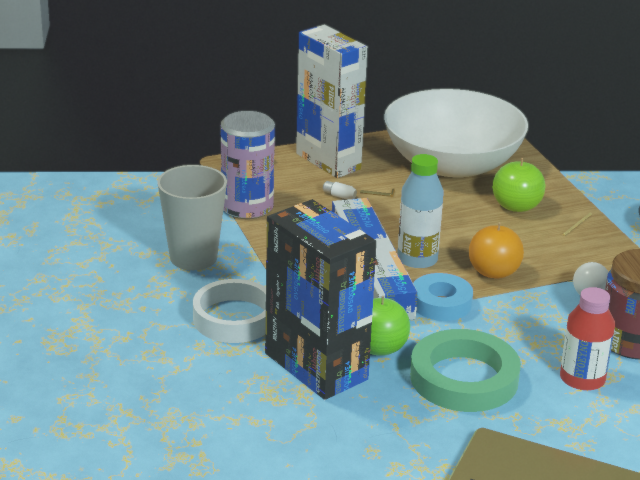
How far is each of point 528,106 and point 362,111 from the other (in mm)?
1926

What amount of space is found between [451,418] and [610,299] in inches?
9.02

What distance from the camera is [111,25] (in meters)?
4.10

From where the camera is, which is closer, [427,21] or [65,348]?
[65,348]

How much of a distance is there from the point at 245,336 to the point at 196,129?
6.677 ft

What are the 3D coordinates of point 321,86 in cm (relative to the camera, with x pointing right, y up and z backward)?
(0.2, 19.8, -185.8)

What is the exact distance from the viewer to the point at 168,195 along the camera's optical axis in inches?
64.63

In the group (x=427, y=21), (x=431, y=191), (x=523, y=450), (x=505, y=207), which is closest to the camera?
(x=523, y=450)

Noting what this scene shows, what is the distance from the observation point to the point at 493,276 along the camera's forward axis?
168.2 cm

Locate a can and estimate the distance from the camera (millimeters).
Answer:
[248, 164], 1755 millimeters

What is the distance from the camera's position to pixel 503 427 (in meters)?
1.46

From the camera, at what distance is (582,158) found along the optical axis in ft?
11.45

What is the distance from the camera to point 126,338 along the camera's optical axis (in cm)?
157.7

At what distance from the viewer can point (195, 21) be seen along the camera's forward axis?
413.9 centimetres

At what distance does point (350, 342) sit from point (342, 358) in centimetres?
1.9

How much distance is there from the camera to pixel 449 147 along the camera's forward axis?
77.65 inches

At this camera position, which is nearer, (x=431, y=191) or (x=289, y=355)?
(x=289, y=355)

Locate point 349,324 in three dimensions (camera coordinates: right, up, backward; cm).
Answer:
(3.0, -8.6, -146.5)
